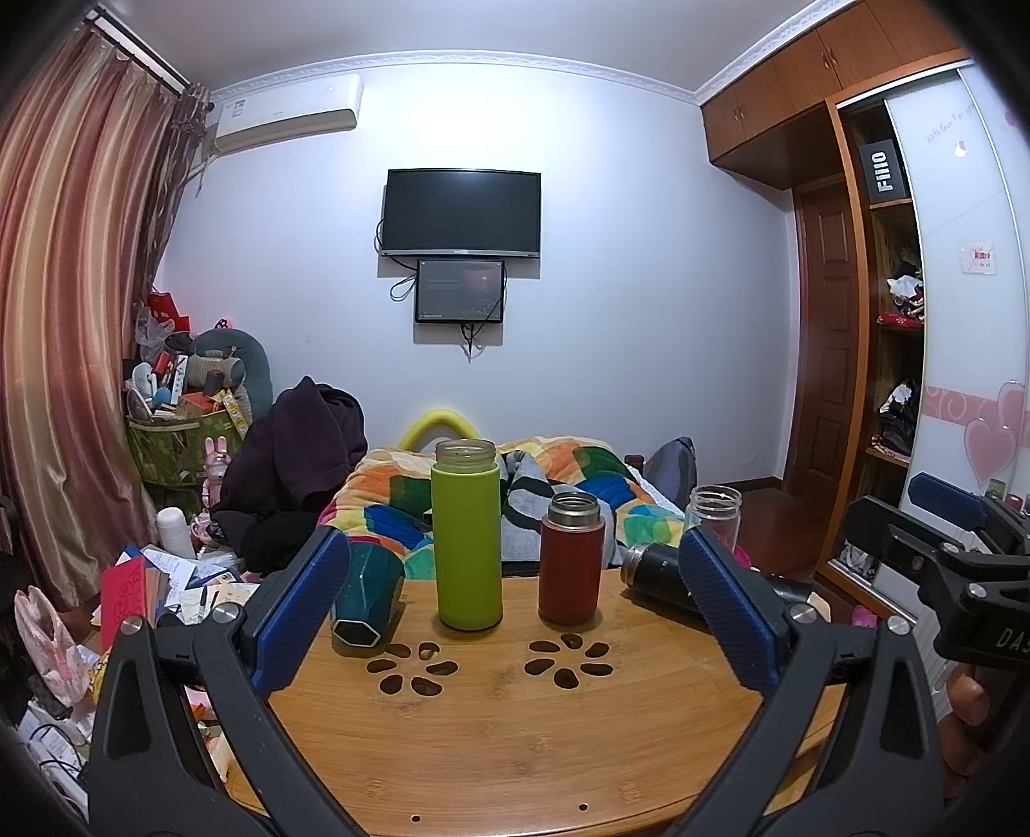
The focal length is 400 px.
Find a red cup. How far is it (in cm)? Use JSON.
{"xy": [570, 562], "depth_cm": 34.5}
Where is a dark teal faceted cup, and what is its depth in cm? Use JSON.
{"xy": [366, 599], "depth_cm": 30.5}
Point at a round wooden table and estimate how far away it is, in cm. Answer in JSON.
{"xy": [515, 727], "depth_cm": 22.1}
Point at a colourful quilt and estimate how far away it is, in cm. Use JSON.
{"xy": [597, 466], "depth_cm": 106.1}
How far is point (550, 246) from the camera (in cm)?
181.8
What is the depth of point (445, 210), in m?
1.655
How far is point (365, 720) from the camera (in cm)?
21.3
